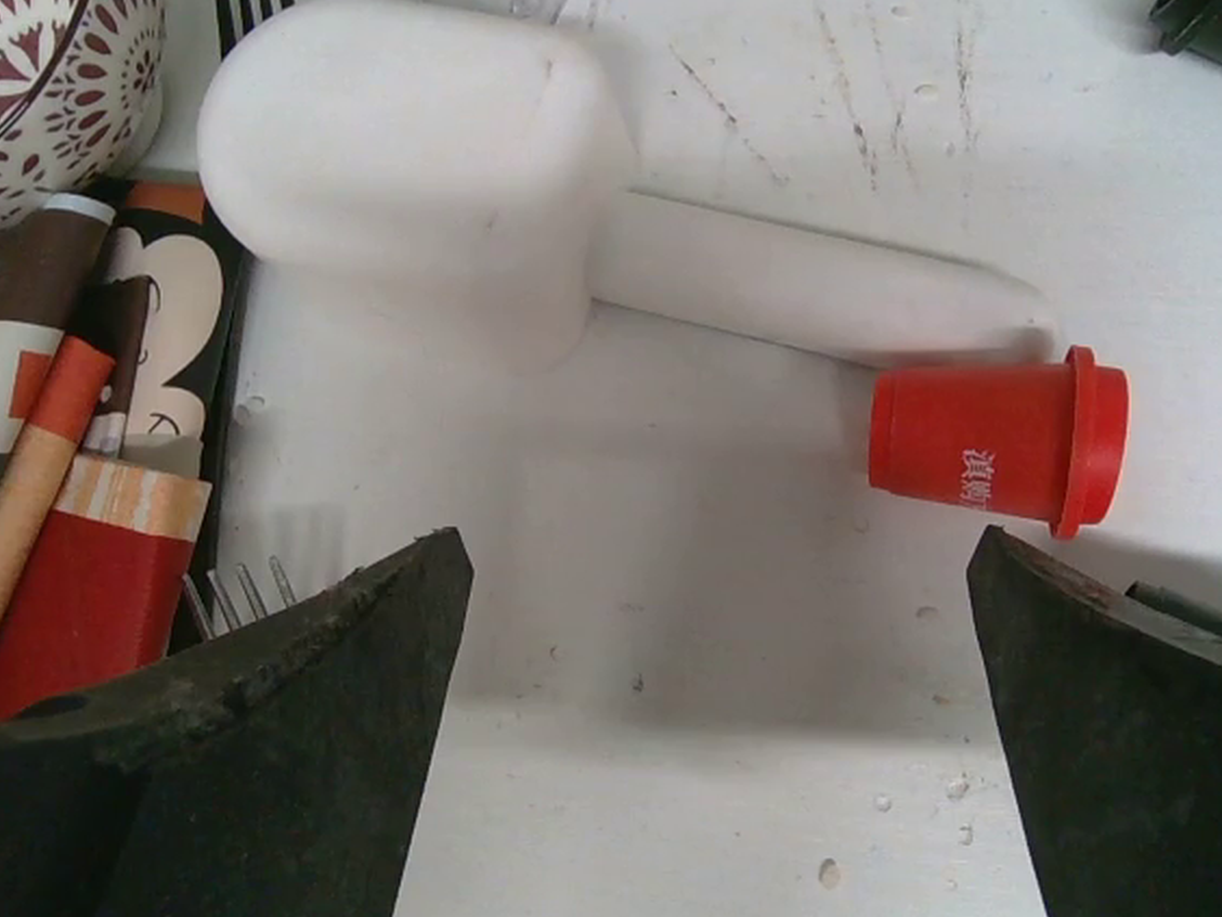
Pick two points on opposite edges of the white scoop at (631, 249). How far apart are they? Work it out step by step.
Physical size: about 14.9 cm
Edge pixels: (229, 58), (873, 365)
Size in the image = sqrt((873 - 229)^2 + (365 - 58)^2) = 713 px
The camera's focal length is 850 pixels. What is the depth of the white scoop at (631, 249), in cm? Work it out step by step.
Distance = focal length * physical size / size in the image = 850 * 14.9 / 713 = 17.8 cm
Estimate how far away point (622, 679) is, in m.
0.175
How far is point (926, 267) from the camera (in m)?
0.178
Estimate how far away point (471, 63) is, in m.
0.169
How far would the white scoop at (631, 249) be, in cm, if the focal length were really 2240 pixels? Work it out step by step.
Distance = focal length * physical size / size in the image = 2240 * 14.9 / 713 = 46.8 cm
